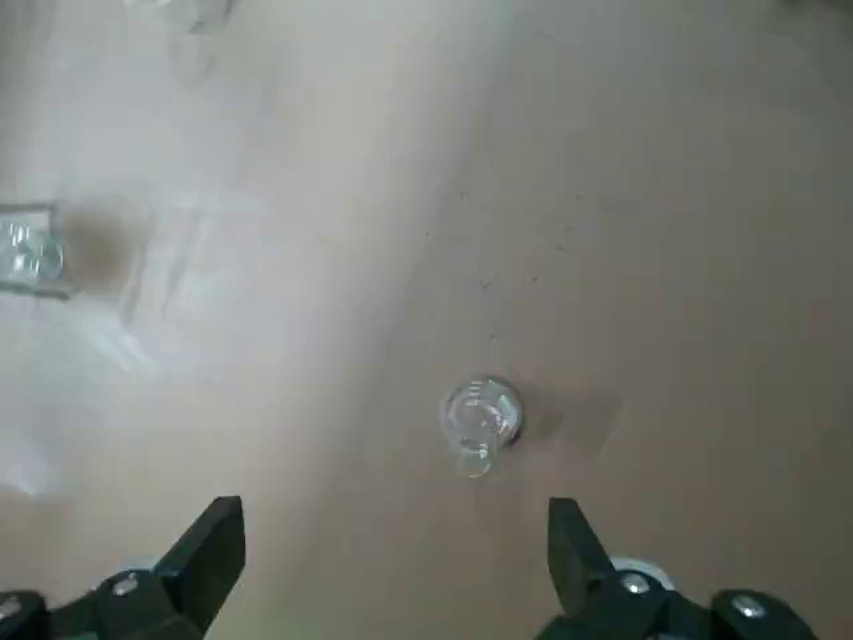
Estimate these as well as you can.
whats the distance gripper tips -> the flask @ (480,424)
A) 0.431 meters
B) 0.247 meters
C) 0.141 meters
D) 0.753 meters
A
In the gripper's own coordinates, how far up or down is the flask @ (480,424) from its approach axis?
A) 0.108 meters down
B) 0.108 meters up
A
